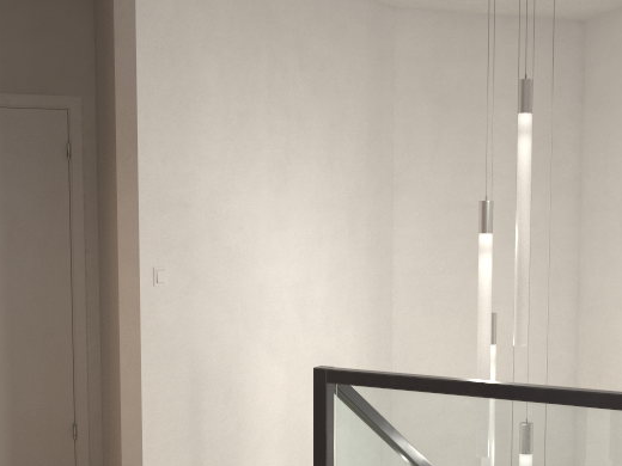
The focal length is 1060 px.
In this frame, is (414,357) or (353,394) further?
(414,357)

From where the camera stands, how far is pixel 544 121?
21.2 ft

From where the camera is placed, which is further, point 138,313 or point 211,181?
point 211,181

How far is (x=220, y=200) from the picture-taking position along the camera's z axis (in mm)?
4766

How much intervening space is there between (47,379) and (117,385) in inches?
55.2

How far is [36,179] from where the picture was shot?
5.75 metres

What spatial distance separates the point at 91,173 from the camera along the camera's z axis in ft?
19.1

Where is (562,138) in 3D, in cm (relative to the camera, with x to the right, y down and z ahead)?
(155, -59, 648)

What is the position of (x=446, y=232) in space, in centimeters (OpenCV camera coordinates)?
(81, 0, 632)

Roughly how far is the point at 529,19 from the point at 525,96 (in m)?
2.21

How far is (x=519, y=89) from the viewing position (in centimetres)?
438

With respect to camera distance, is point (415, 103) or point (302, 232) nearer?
point (302, 232)

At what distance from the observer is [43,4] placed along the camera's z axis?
5.74 metres

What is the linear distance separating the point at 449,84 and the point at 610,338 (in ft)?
5.85

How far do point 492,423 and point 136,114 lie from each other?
1.91 meters

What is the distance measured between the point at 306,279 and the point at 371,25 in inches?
60.3

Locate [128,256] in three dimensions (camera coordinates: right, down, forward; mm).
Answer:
(-729, 96, 4329)

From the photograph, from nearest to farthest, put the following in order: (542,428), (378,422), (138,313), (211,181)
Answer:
(542,428) < (378,422) < (138,313) < (211,181)

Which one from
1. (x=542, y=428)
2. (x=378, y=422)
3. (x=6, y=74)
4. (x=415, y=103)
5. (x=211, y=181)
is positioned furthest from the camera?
(x=415, y=103)

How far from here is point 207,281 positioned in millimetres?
4685

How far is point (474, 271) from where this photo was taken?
636cm

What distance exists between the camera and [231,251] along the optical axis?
4.84 metres

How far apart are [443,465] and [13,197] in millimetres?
3167
